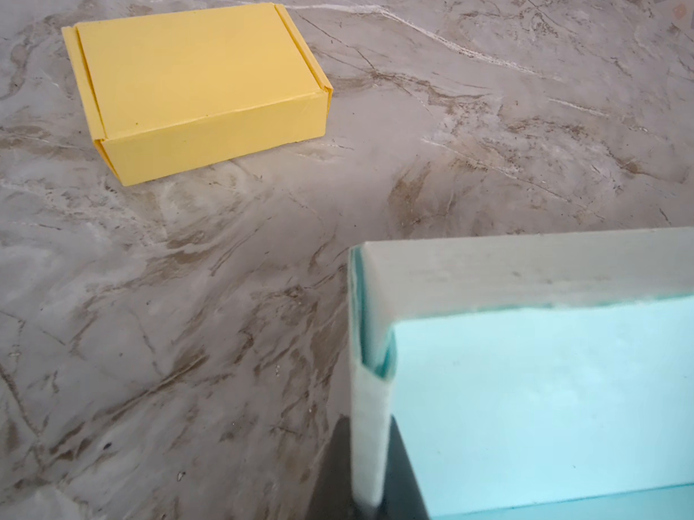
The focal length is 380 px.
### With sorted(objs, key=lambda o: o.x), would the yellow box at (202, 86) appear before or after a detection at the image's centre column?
before

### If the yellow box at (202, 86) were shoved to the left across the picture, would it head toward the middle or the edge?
the edge

